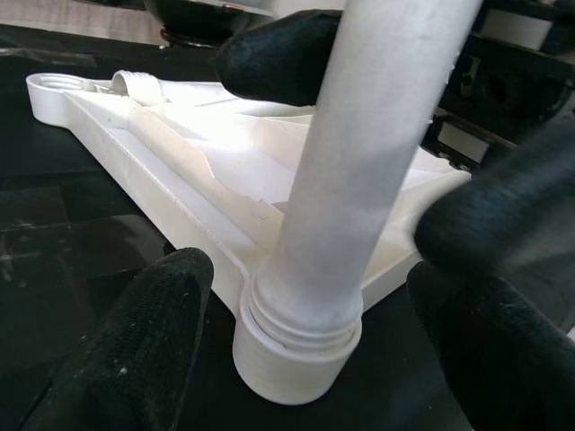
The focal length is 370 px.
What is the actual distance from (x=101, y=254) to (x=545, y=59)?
207 millimetres

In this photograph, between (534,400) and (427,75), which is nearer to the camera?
(534,400)

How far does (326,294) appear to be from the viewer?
0.115 meters

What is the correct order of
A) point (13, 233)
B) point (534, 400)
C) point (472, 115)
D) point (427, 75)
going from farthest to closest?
point (13, 233) > point (472, 115) > point (427, 75) > point (534, 400)

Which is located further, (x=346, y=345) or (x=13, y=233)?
(x=13, y=233)

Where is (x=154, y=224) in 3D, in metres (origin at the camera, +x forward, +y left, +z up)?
(0.222, 0.083, -0.003)

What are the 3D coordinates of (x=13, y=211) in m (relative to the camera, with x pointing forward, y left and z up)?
(0.210, 0.162, 0.005)

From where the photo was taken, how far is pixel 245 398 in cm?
13.8

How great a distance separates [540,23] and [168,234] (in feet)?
0.619

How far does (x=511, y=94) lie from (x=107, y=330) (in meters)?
0.111

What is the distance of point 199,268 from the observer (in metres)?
0.088

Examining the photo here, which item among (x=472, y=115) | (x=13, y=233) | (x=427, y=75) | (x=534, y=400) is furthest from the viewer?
(x=13, y=233)

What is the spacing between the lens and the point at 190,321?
78mm

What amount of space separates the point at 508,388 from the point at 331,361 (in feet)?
0.230

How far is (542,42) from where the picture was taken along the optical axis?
0.085 meters

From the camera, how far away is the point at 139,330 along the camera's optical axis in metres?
0.062

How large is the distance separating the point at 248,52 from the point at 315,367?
102mm

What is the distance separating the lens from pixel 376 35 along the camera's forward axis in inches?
3.14

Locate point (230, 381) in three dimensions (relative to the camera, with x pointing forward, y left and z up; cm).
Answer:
(14.2, 2.3, -6.5)

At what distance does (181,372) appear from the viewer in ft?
0.241

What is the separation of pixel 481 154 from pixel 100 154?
25.8cm

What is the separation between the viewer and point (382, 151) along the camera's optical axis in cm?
9.0

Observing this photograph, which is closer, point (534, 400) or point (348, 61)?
point (534, 400)
